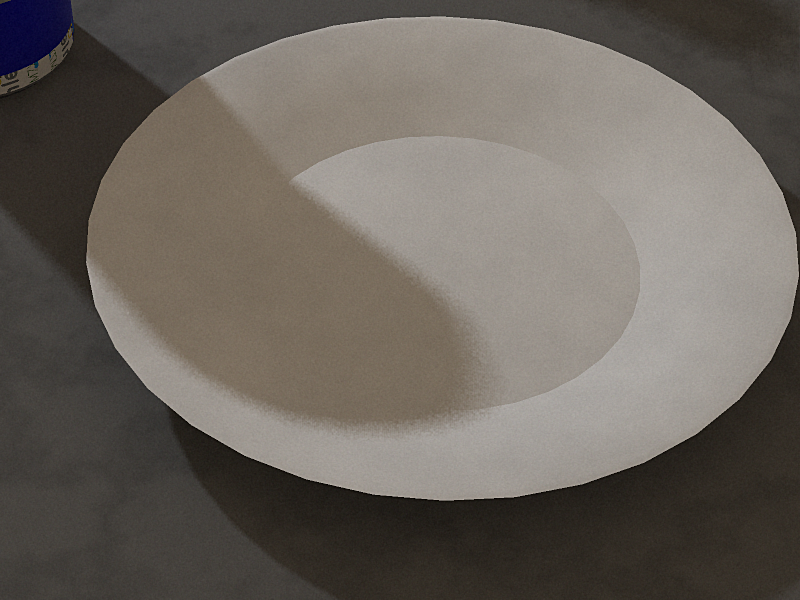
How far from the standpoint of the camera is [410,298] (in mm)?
620

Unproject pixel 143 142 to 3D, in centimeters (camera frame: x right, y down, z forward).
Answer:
(-8.7, -5.3, 65.0)

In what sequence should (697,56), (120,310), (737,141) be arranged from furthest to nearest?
1. (697,56)
2. (737,141)
3. (120,310)

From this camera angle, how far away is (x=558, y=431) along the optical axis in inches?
22.45

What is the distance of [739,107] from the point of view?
0.70 meters

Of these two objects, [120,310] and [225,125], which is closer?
[120,310]

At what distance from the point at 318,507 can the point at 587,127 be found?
7.38 inches

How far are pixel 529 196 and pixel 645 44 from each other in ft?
0.34

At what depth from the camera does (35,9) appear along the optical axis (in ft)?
2.23

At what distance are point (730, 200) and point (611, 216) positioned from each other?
0.04m

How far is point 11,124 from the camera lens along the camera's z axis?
2.253ft

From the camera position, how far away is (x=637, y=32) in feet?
2.40

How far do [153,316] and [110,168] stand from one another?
68mm

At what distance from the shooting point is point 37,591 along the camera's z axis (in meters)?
0.54

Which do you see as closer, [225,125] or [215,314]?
[215,314]

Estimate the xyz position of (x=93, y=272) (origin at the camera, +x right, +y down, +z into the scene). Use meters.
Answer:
(-0.096, -0.009, 0.603)

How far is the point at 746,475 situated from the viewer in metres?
0.57
